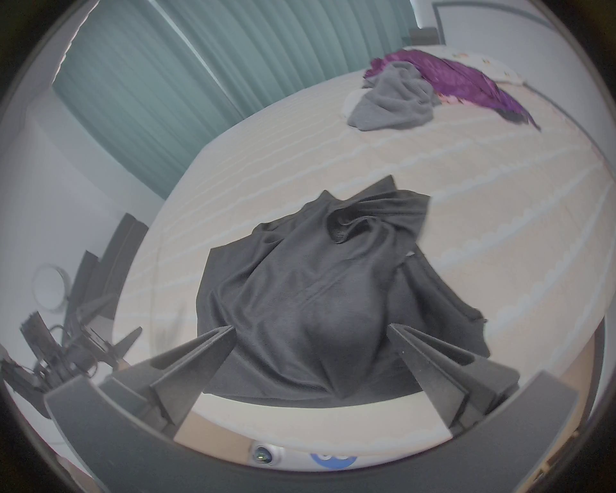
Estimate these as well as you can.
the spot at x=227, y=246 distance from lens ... 24.7 centimeters.
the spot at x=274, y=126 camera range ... 53.4 centimeters.
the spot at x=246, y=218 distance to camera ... 29.5 centimeters.
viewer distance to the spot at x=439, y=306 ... 11.3 centimeters.
